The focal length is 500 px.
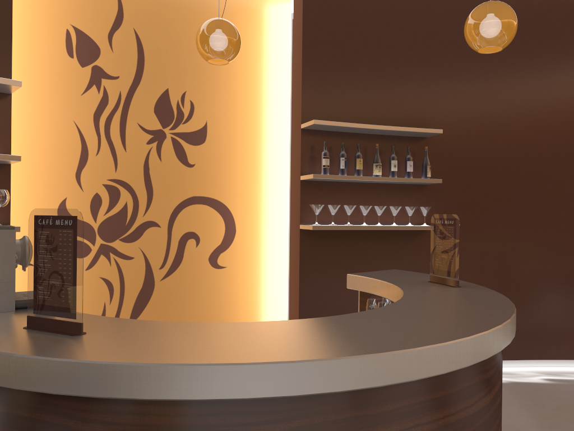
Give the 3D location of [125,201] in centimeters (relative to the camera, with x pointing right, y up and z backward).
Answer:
(-139, 12, -429)

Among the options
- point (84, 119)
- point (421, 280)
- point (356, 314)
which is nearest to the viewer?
point (356, 314)

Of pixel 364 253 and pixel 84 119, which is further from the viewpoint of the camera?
pixel 364 253

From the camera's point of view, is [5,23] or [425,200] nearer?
[5,23]

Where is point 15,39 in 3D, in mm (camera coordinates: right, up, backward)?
(-2100, 1362, -3852)

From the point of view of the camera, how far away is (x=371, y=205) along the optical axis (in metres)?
4.55

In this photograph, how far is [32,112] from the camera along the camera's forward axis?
3.92 meters

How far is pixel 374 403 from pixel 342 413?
113 millimetres

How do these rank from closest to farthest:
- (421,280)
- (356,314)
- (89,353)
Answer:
(89,353), (356,314), (421,280)

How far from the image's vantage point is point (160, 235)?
444 cm

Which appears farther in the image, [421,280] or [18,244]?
[421,280]

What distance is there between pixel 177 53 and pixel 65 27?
0.94 m

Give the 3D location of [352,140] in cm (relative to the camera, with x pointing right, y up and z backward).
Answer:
(59, 68, -448)

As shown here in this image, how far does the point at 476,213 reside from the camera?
15.8 feet

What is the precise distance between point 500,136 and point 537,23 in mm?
1169

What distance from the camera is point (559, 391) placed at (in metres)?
4.28

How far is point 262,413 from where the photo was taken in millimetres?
1408

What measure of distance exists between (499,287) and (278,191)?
7.77ft

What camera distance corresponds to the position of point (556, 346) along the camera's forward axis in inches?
192

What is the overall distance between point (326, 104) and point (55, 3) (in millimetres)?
2353

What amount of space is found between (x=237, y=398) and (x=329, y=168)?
3237mm

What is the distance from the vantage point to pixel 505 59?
483cm

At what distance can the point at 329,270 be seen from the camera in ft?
14.5
